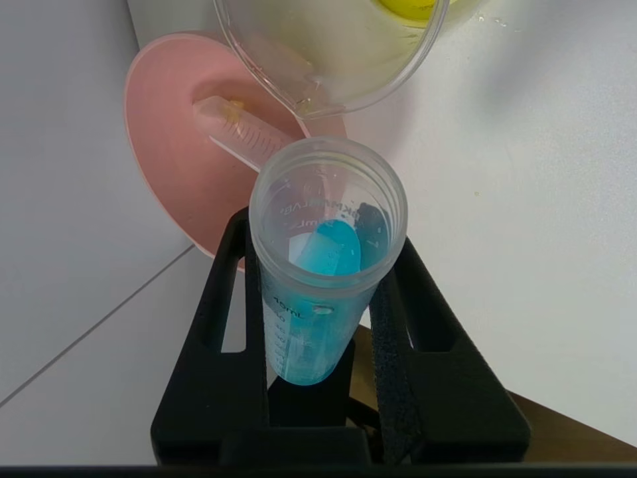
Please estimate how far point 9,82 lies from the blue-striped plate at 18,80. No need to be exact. I can't find the blue-striped plate in this picture.
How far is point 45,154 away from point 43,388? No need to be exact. 199 mm
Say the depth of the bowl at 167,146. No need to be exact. 287 mm
